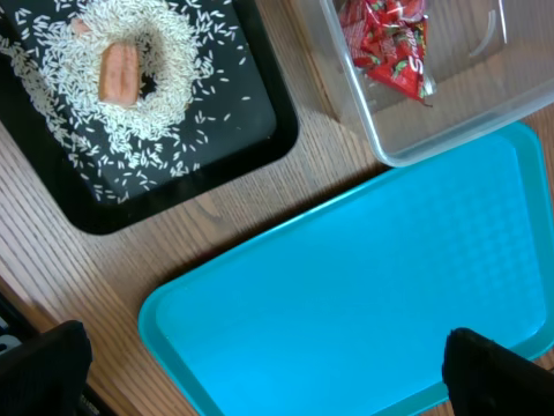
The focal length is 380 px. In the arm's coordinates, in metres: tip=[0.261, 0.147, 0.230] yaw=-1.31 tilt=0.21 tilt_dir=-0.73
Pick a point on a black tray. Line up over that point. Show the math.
Black tray: pixel (239, 154)
Spot straight below the gripper: (219, 155)
Gap right in the picture ≈ 0.016 m
Gap up in the picture ≈ 0.001 m
Picture right, in the arm's axes = (cos(yaw), sin(yaw)) = (cos(-1.31), sin(-1.31)) = (0.258, -0.966)
Picture up, in the arm's axes = (-sin(yaw), cos(yaw)) = (0.966, 0.258)
Move = gap right × picture right + gap up × picture up = 0.016 × (0.258, -0.966) + 0.001 × (0.966, 0.258) = (0.005, -0.015) m
New position = tip + move = (0.261, 0.147) + (0.005, -0.015) = (0.266, 0.132) m
Length of the move = √(0.005² + (-0.015)²) = 0.016 m
Lined up before the move (within 0.02 m)? 0.016 < 0.02, so yes
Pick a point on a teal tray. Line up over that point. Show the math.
Teal tray: pixel (298, 329)
Spot straight below the gripper: (219, 155)
Gap right in the picture ≈ 0.074 m
Gap up in the picture ≈ -0.185 m
Picture right, in the arm's axes = (cos(yaw), sin(yaw)) = (cos(-1.31), sin(-1.31)) = (0.258, -0.966)
Picture up, in the arm's axes = (-sin(yaw), cos(yaw)) = (0.966, 0.258)
Move = gap right × picture right + gap up × picture up = 0.074 × (0.258, -0.966) + (-0.185) × (0.966, 0.258) = (-0.160, -0.119) m
New position = tip + move = (0.261, 0.147) + (-0.160, -0.119) = (0.101, 0.028) m
Length of the move = √((-0.160)² + (-0.119)²) = 0.199 m
Lined up before the move (within 0.02 m)? 0.199 ≥ 0.02, so no
